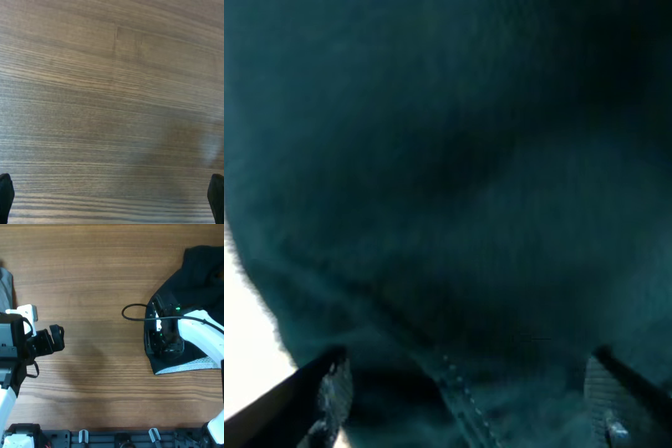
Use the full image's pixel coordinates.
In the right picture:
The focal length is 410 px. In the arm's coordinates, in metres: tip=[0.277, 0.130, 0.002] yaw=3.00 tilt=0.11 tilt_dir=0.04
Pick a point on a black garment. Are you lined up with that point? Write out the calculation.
Black garment: at (547, 187)
Going straight down, the gripper lands at: (473, 326)
Offset right in the image ≈ 0.017 m
Offset up in the image ≈ 0.040 m
Image right, in the arm's axes = (cos(yaw), sin(yaw)) = (cos(3.00), sin(3.00)) = (-0.990, 0.141)
Image up, in the arm's axes = (-sin(yaw), cos(yaw)) = (-0.141, -0.990)
Move = offset right × image right + offset up × image up = 0.017 × (-0.990, 0.141) + 0.040 × (-0.141, -0.990) = (-0.022, -0.037) m
New position = tip + move = (0.277, 0.130) + (-0.022, -0.037) = (0.255, 0.093) m
Distance to move = √((-0.022)² + (-0.037)²) = 0.043 m
Lined up (within 0.02 m)? 0.043 ≥ 0.02, so no
